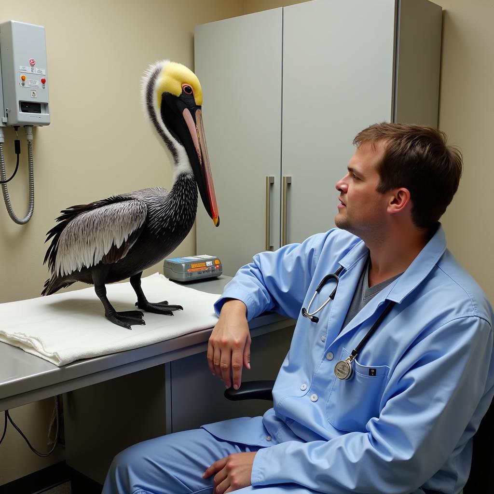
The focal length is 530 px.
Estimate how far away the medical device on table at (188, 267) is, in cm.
206.6
